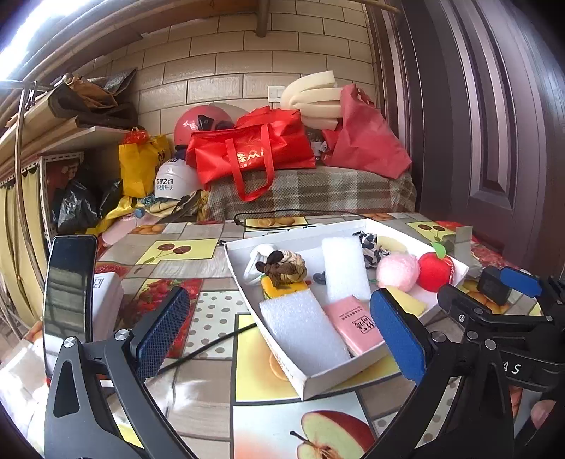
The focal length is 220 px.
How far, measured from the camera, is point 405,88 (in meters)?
0.628

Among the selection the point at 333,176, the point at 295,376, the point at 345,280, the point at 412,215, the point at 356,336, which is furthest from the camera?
the point at 333,176

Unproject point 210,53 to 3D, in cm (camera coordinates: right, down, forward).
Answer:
(-32.9, -84.7, 74.4)

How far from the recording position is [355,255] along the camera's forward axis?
0.832 ft

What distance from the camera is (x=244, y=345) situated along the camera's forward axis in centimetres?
19.4

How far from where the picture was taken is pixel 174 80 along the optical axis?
0.766 meters

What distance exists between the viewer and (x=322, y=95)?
2.083ft

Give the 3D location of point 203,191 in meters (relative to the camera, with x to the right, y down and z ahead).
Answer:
(-0.280, -0.146, 0.759)

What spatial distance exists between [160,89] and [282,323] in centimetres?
113.1

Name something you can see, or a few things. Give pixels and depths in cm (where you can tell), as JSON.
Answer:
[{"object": "white tray", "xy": [247, 279], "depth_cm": 26.4}, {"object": "small white box", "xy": [108, 300], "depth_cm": 19.2}, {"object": "black cable", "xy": [208, 345]}, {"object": "phone", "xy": [69, 290]}, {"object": "table", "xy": [208, 261], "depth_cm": 36.1}]

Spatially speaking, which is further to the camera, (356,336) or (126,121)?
(126,121)

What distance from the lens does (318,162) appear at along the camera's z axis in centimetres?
79.1

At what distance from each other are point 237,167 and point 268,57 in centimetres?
66.7

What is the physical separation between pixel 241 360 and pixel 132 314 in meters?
0.159

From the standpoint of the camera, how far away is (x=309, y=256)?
36.0cm

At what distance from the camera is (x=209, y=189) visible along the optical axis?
0.656m

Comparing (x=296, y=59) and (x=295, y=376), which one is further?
(x=296, y=59)

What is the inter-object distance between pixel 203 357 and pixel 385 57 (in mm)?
1151
